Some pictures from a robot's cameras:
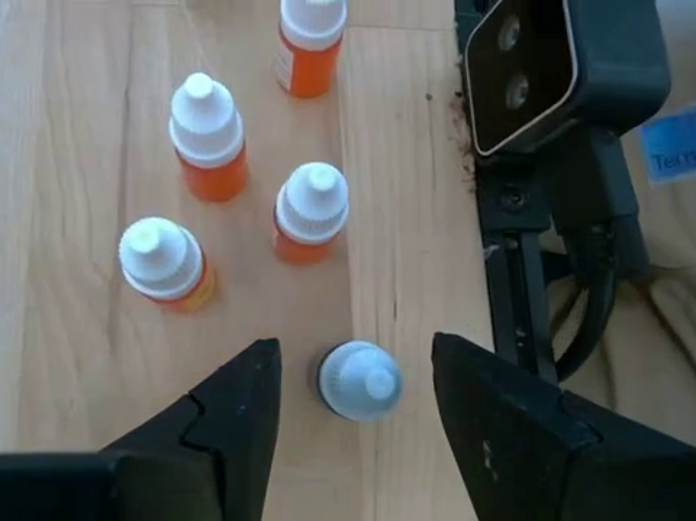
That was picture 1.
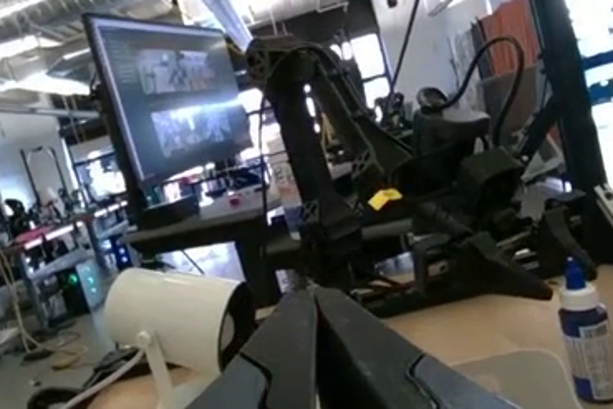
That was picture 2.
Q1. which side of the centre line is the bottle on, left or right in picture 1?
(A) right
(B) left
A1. B

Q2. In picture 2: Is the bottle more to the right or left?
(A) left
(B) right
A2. B

